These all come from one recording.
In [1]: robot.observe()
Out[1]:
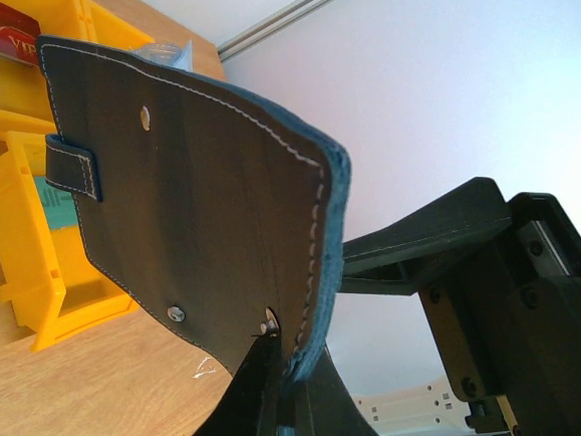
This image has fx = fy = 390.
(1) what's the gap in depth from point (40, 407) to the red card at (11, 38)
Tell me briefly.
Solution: 0.066 meters more distance.
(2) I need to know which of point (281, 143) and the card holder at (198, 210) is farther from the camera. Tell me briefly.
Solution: The card holder at (198, 210) lies farther out.
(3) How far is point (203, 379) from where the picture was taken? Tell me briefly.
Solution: Depth: 0.532 meters.
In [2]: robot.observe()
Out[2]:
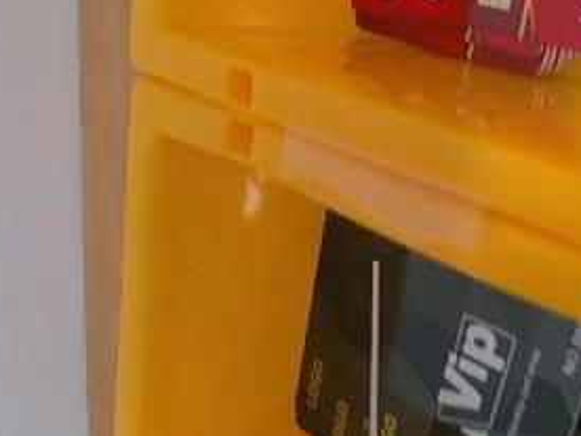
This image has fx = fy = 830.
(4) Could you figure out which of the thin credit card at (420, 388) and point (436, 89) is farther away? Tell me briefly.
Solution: The thin credit card at (420, 388) is farther.
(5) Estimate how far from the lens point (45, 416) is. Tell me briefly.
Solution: Its depth is about 0.361 meters.
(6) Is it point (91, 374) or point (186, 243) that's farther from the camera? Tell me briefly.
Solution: That would be point (91, 374).
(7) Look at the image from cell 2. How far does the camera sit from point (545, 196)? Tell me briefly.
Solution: Its depth is about 0.117 meters.
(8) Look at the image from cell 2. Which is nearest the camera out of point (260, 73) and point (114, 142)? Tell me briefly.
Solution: It looks like point (260, 73) is nearer.
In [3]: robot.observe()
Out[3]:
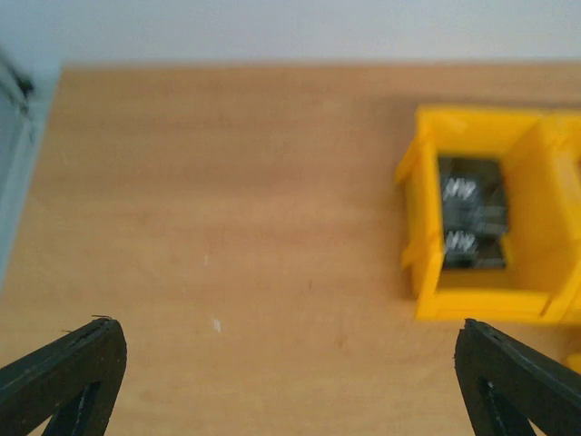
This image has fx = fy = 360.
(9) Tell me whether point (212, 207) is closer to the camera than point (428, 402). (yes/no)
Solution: No.
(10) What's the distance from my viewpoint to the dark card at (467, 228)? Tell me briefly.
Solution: Its depth is about 0.334 meters.
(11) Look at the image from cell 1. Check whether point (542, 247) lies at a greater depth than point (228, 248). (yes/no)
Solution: Yes.
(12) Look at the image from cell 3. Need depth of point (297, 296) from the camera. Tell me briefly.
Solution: Around 0.327 meters.
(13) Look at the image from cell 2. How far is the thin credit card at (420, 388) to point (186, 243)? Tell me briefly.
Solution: That's roughly 0.070 meters.
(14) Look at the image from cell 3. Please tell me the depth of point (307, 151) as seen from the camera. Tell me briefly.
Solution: The camera is 0.387 meters from point (307, 151).
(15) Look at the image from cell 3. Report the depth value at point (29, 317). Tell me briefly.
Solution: Depth: 0.314 meters.
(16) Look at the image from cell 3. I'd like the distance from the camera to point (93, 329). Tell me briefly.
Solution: About 0.085 meters from the camera.
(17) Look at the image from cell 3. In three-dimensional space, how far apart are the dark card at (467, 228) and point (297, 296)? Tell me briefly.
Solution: They're about 0.172 meters apart.
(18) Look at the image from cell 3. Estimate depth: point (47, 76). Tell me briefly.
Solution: 0.433 meters.
